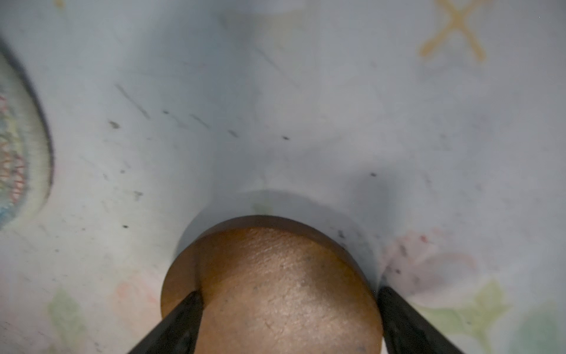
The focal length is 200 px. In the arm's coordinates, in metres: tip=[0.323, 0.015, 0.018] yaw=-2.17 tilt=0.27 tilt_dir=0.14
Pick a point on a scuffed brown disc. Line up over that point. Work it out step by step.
Scuffed brown disc: at (287, 296)
Spot straight below the gripper: (285, 299)
Gap right in the picture ≈ 0.002 m
Gap up in the picture ≈ 0.005 m
Picture right, in the arm's axes = (cos(yaw), sin(yaw)) = (cos(-2.17), sin(-2.17)) = (-0.564, -0.826)
Picture up, in the arm's axes = (-sin(yaw), cos(yaw)) = (0.826, -0.564)
Move = gap right × picture right + gap up × picture up = 0.002 × (-0.564, -0.826) + 0.005 × (0.826, -0.564) = (0.003, -0.004) m
Goal = tip + move = (0.323, 0.015) + (0.003, -0.004) = (0.326, 0.011) m
Length of the move = √(0.003² + (-0.004)²) = 0.005 m
Lined up to begin with (within 0.02 m)? 0.005 < 0.02, so yes
